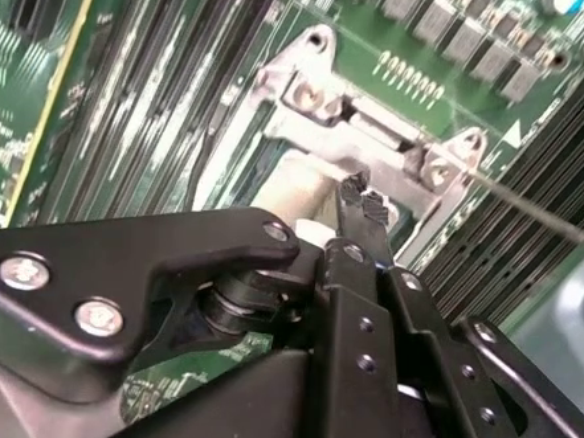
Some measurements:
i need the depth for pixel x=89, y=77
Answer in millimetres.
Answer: 144 millimetres
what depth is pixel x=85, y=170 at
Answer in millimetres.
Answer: 162 millimetres
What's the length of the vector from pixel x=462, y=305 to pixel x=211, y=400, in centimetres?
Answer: 13.7 centimetres
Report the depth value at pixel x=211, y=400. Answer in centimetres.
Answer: 7.0 centimetres
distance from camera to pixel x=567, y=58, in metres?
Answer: 0.148 metres
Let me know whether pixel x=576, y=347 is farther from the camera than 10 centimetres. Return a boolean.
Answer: true
